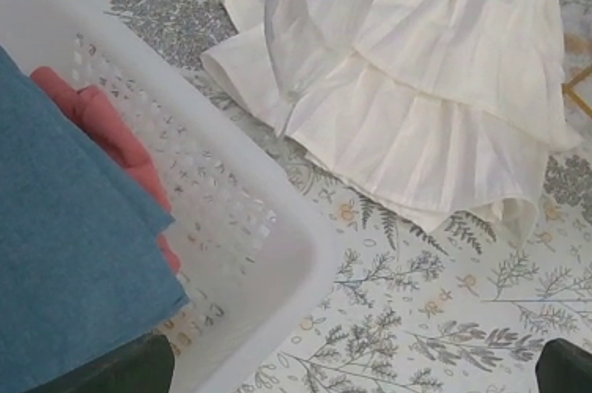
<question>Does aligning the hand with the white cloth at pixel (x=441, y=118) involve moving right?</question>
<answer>Yes.</answer>
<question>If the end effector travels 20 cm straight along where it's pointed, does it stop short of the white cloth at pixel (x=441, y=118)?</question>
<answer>Yes.</answer>
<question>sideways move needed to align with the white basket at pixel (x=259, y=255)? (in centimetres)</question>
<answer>Estimate: 5.7 cm left.</answer>
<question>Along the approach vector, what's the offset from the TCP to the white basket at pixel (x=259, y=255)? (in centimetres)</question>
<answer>Close to 15.9 cm.</answer>
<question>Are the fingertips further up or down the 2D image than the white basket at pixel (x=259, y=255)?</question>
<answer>The fingertips are further down in the 2D image.</answer>
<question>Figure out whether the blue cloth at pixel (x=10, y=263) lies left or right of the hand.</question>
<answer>I'm going with left.</answer>
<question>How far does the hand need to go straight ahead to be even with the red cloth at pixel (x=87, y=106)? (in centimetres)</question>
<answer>Around 21.9 cm to go.</answer>
